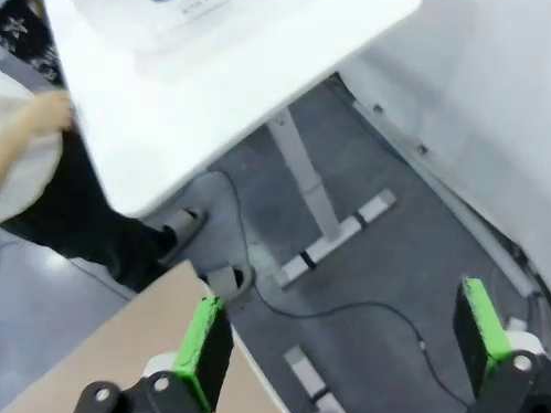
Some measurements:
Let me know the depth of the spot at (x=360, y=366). 46.6 inches.
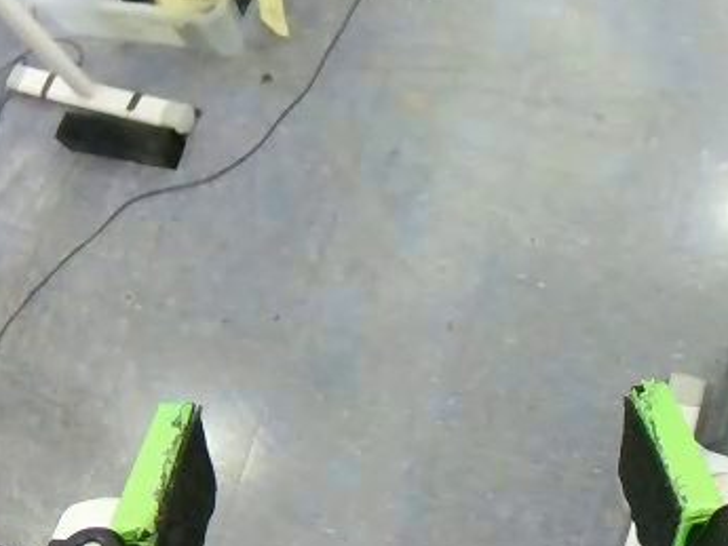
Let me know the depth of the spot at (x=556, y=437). 47.9 inches.
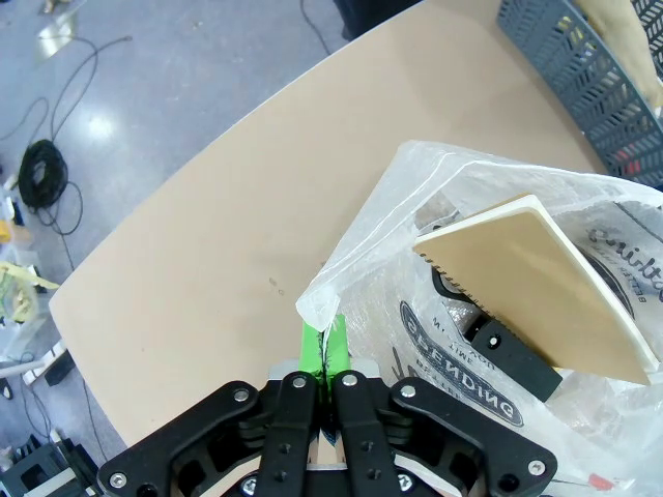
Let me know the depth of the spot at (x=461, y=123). 14.2 inches.
